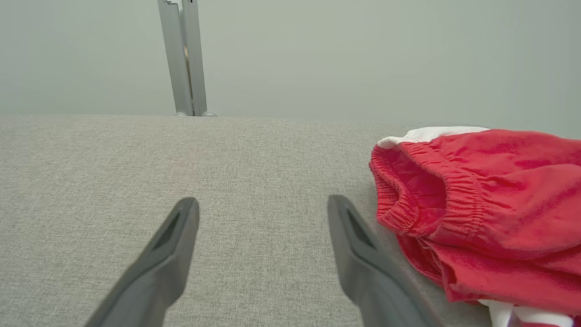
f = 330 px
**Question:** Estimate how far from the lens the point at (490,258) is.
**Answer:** 0.190 m

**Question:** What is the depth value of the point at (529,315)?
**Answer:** 0.181 m

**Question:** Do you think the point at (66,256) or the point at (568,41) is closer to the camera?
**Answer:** The point at (66,256)

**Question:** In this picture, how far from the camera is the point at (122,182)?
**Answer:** 0.283 m

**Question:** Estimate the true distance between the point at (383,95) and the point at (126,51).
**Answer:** 0.564 m

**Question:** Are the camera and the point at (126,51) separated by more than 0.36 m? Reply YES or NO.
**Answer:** YES

